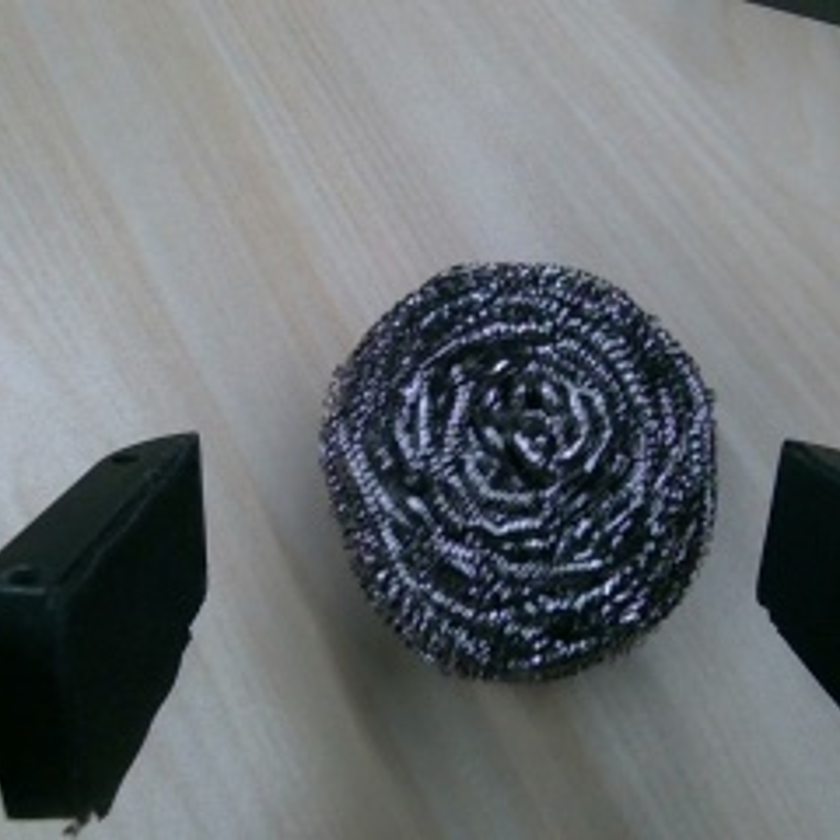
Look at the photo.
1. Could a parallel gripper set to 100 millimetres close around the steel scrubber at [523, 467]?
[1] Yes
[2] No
1
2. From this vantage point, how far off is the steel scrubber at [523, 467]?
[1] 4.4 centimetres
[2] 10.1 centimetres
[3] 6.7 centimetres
2
